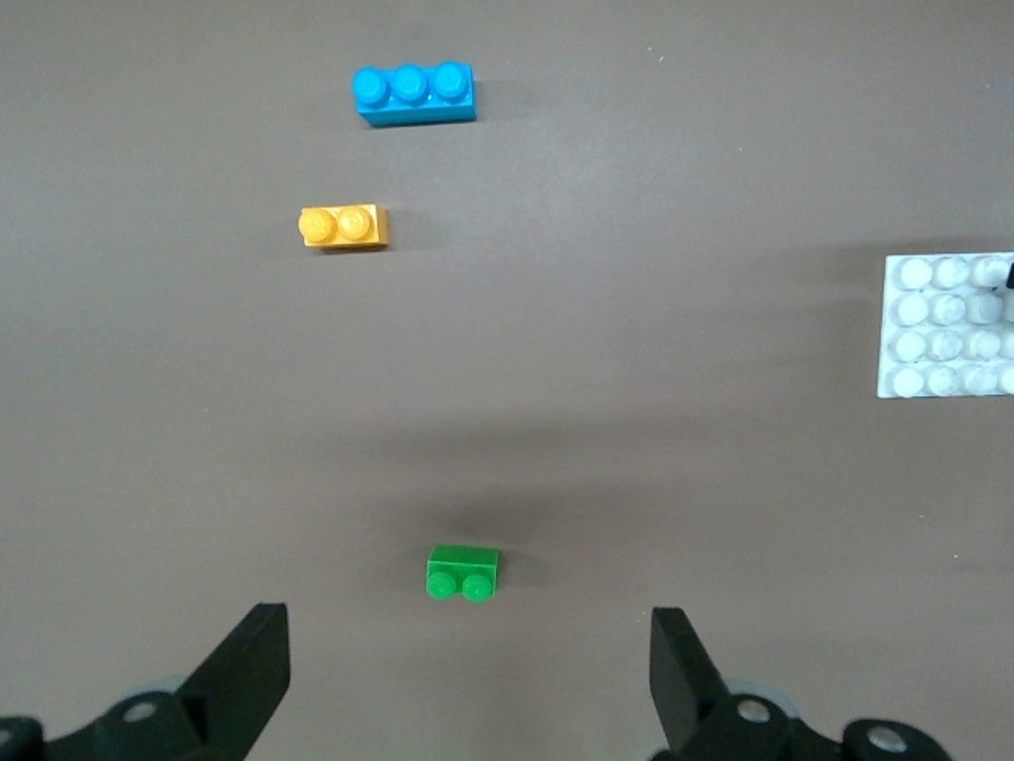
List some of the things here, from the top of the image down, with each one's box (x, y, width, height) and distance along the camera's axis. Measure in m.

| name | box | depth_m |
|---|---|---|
| blue toy brick | [352, 62, 125, 65] | 0.478 |
| yellow toy brick | [298, 205, 90, 44] | 0.499 |
| white toy brick plate | [878, 252, 136, 146] | 0.539 |
| green toy brick | [426, 545, 73, 59] | 0.553 |

